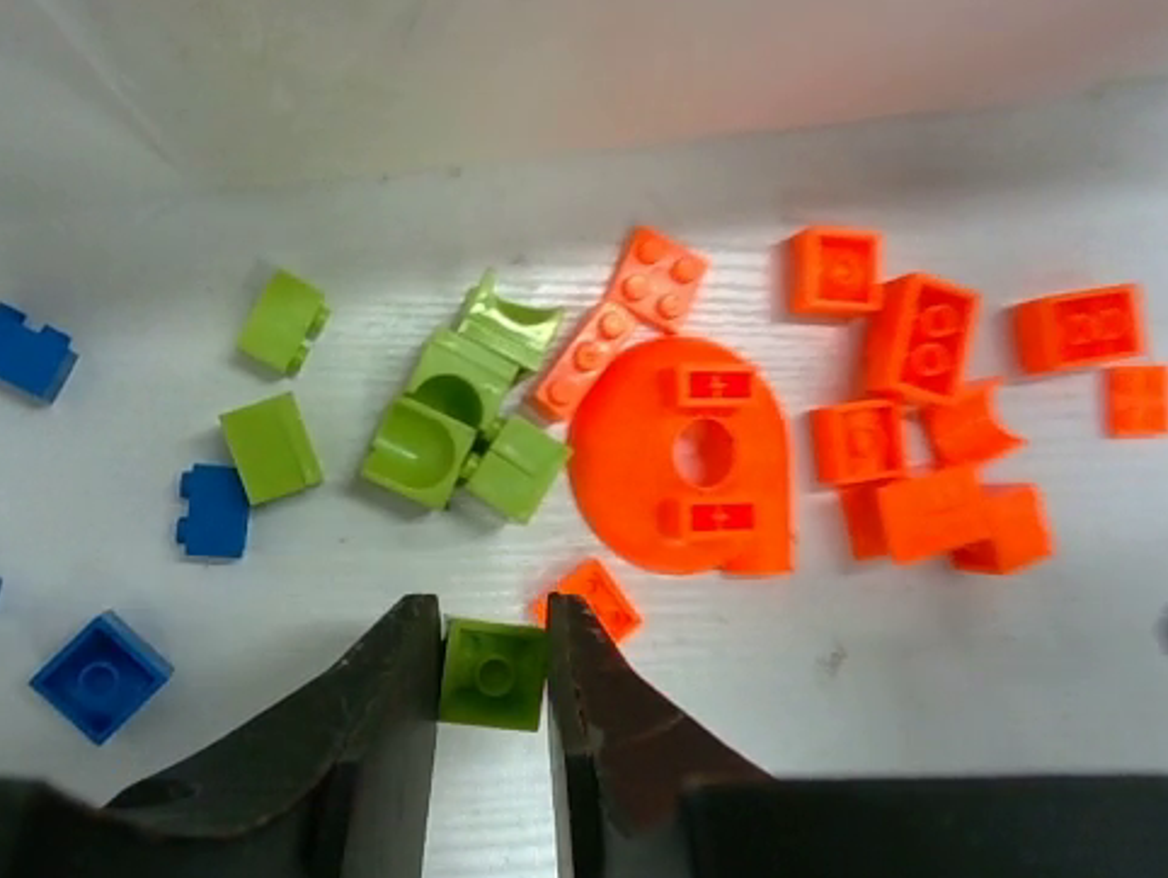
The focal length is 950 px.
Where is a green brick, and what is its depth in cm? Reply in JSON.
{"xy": [497, 665], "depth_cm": 15.0}
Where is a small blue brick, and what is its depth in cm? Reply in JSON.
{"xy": [35, 362], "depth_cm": 15.5}
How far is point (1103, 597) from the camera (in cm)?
21.5
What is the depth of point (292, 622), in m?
0.172
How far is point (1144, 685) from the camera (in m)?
0.218
